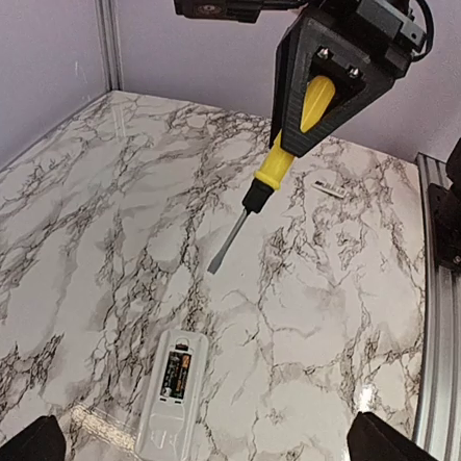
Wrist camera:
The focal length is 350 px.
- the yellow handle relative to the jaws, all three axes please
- 6.9 centimetres right / 9.8 centimetres up / 14.9 centimetres forward.
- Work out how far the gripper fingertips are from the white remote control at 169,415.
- Approximately 21.1 centimetres.
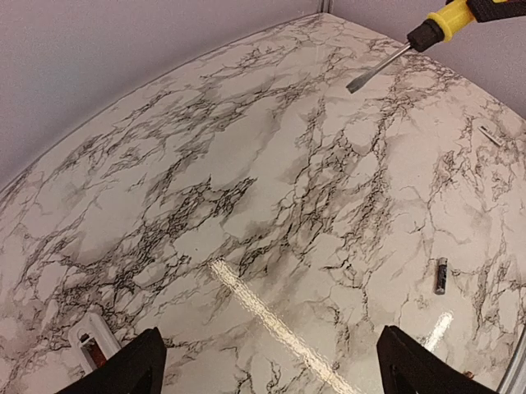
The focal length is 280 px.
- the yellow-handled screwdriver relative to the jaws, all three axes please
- 9.2 centimetres right / 13.0 centimetres up / 7.6 centimetres forward.
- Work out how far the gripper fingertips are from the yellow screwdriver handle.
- Approximately 18.6 centimetres.
